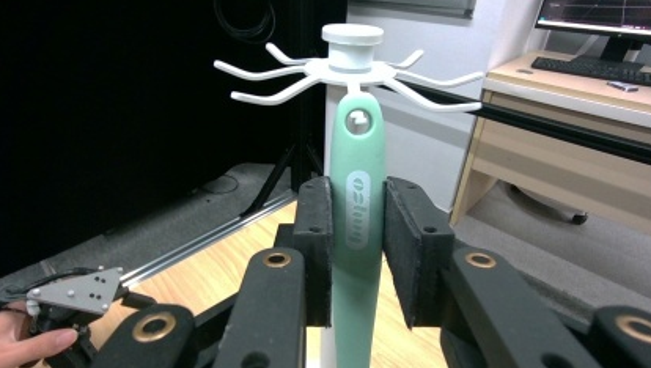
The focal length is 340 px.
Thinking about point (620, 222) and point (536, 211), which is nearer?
point (620, 222)

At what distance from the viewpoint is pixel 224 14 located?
55.16 inches

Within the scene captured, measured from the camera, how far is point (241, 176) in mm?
2058

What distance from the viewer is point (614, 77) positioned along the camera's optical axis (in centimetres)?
119.2

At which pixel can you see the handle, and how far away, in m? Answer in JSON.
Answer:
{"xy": [357, 224], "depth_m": 0.105}

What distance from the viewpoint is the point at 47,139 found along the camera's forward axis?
1.153 metres

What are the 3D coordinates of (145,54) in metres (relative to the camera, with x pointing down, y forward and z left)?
(-0.483, 1.269, 0.669)

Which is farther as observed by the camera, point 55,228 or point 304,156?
point 304,156

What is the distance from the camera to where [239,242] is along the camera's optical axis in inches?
25.81

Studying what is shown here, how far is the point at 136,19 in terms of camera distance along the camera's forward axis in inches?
47.09

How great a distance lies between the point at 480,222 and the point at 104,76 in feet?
5.726

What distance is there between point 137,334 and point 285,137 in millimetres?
1991

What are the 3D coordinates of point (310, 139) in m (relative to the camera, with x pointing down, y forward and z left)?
(-0.225, 1.722, 0.074)

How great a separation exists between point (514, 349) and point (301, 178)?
179.3cm

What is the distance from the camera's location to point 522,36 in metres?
1.425

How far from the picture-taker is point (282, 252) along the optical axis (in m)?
0.072

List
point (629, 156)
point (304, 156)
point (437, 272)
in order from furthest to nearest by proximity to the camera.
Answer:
point (304, 156) > point (629, 156) > point (437, 272)

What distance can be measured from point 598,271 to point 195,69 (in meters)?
1.932

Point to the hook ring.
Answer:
[353, 73]
